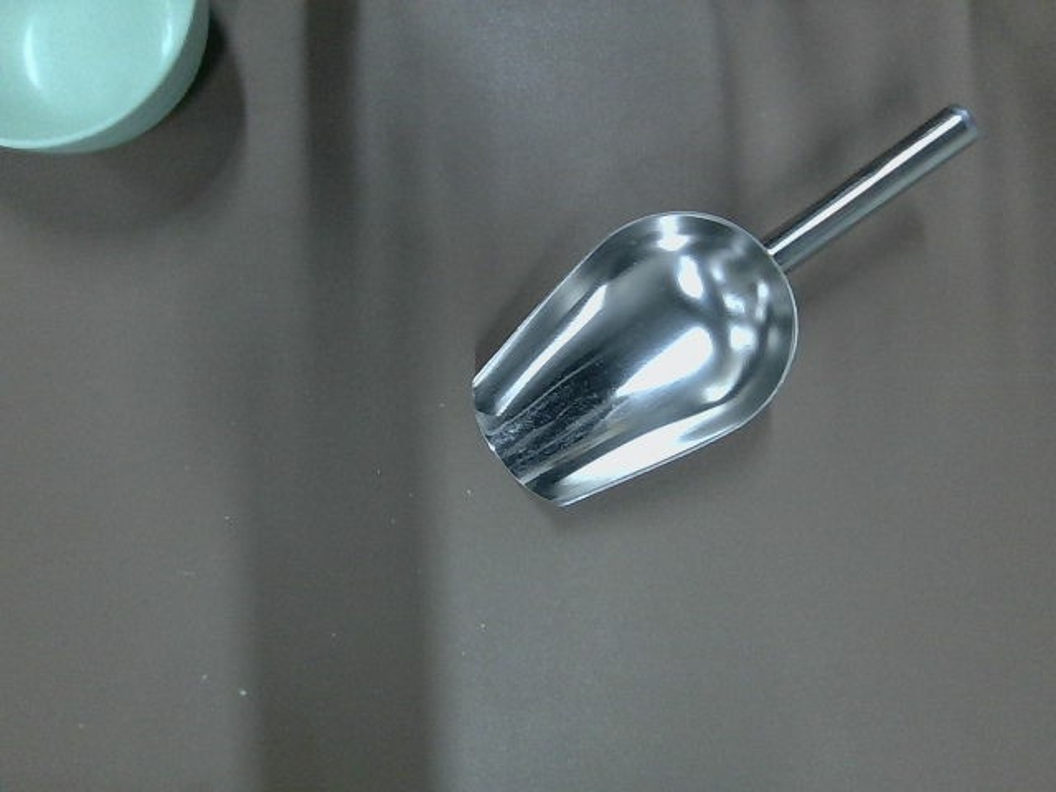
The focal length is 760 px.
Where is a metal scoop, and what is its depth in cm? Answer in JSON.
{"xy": [644, 355], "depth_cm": 33.7}
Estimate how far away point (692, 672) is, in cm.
35.6
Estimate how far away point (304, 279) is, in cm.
35.8
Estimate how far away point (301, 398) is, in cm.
35.8
